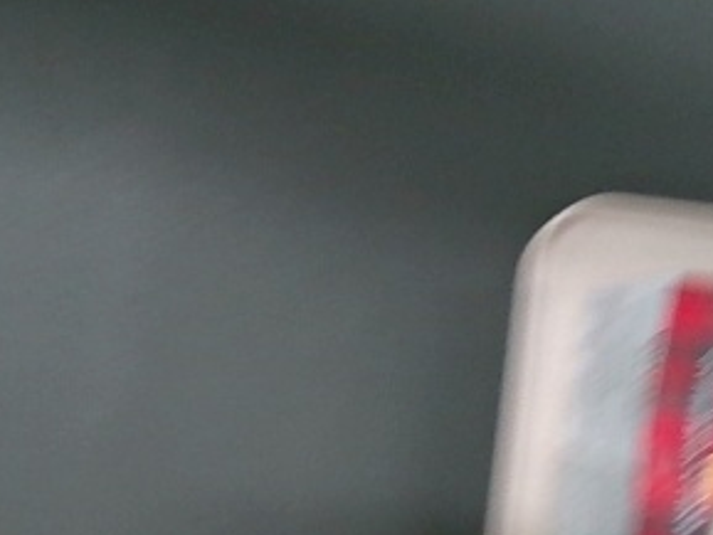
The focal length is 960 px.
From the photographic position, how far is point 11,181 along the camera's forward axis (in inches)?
16.32

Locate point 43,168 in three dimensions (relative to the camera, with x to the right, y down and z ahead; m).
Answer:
(-0.136, -0.042, 0.416)

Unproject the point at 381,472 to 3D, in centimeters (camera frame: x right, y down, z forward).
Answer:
(1.1, 9.2, 42.4)

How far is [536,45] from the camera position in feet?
1.46

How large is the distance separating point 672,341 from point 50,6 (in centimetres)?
31.3

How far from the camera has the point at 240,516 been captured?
0.42 metres

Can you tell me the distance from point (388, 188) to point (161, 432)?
0.15m

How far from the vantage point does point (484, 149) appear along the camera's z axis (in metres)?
0.44

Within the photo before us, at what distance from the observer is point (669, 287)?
0.44m

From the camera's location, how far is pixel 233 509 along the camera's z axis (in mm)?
415

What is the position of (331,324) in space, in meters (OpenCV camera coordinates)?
(-0.011, 0.026, 0.426)

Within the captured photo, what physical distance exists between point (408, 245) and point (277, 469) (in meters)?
0.12

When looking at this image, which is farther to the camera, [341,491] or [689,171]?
[689,171]

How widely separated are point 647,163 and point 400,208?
0.11m

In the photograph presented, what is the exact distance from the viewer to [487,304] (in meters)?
0.43

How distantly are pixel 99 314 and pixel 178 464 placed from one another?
0.07m

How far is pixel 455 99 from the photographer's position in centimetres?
43.9

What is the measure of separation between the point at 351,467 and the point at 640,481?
0.435 ft

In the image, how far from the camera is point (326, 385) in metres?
0.42
